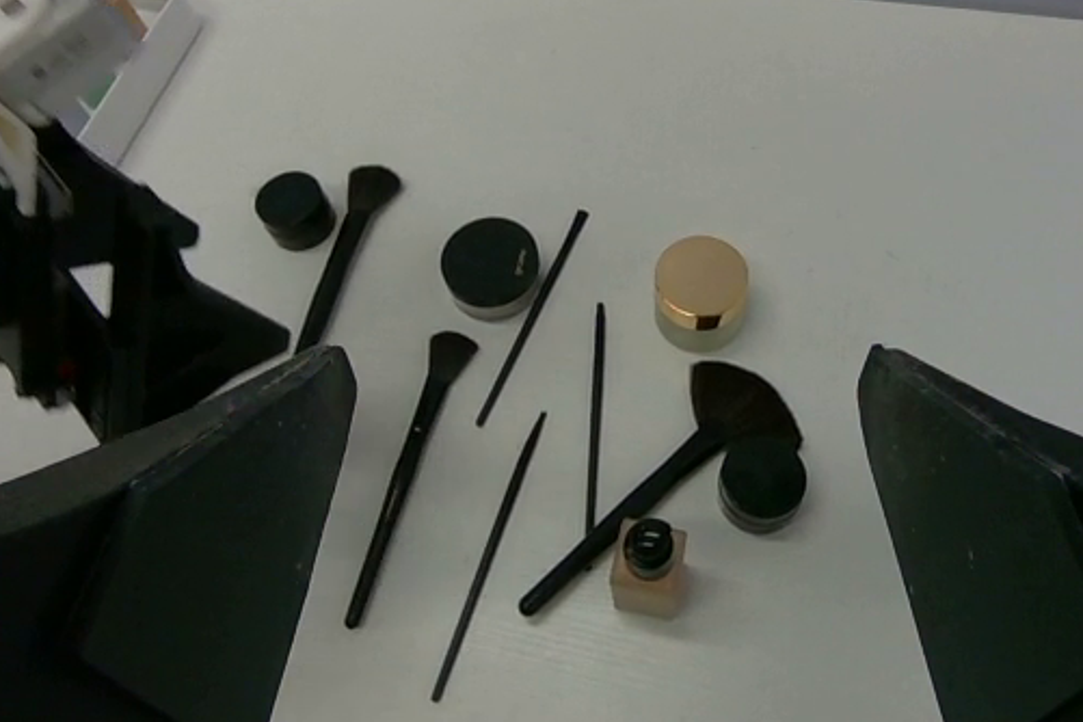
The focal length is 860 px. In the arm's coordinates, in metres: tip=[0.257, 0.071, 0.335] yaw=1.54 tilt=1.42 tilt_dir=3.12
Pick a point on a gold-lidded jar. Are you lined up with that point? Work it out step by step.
Gold-lidded jar: at (701, 271)
Spot straight below the gripper: (640, 643)
Error right in the picture ~ 0.040 m
Error up in the picture ~ 0.193 m
Picture right, in the arm's axes = (cos(yaw), sin(yaw)) = (cos(1.54), sin(1.54)) = (0.031, 1.000)
Picture up, in the arm's axes = (-sin(yaw), cos(yaw)) = (-1.000, 0.031)
Move = error right * picture right + error up * picture up = 0.040 * (0.031, 1.000) + 0.193 * (-1.000, 0.031) = (-0.192, 0.046) m
New position = tip + move = (0.257, 0.071) + (-0.192, 0.046) = (0.065, 0.117) m
Length of the move = sqrt((-0.192)**2 + 0.046**2) = 0.197 m
Lined up (within 0.02 m)? 0.197 >= 0.02, so no
